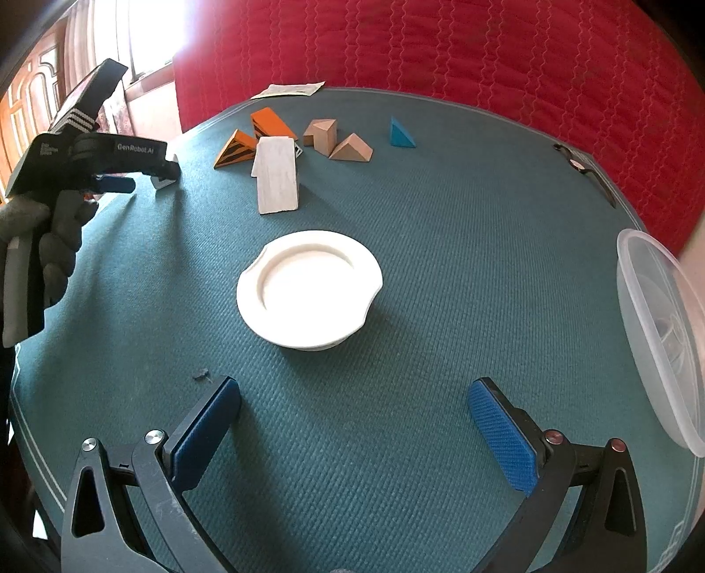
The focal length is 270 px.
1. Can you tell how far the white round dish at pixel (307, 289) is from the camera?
12.1 centimetres
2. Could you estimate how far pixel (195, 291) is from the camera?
14.2 centimetres
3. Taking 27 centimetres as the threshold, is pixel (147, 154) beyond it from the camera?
No
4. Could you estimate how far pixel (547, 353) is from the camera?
11.8 centimetres
